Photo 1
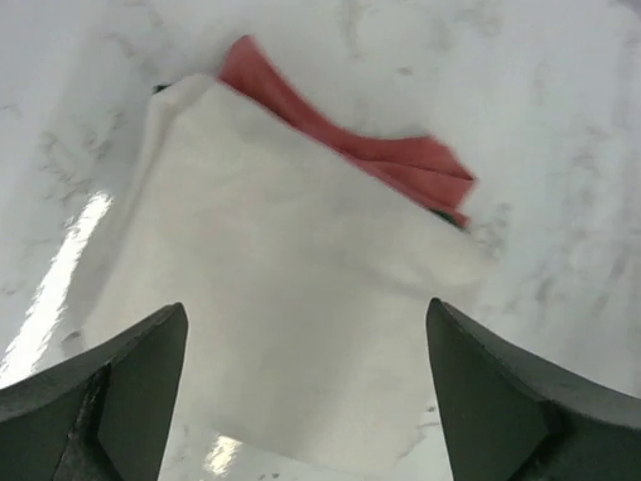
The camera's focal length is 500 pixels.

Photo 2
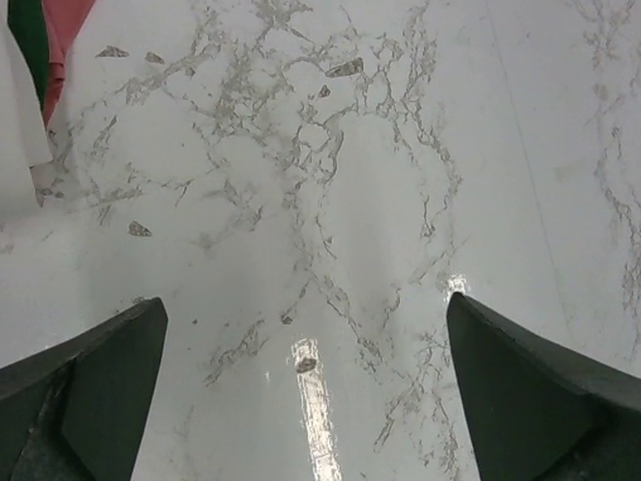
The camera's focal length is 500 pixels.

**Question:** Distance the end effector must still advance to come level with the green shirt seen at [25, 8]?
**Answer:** 5.5 inches

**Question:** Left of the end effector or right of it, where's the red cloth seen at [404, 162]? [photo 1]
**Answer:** right

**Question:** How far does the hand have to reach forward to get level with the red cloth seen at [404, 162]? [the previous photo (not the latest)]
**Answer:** 8.8 inches

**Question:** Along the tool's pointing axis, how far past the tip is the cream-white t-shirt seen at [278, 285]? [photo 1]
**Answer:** 4.2 inches

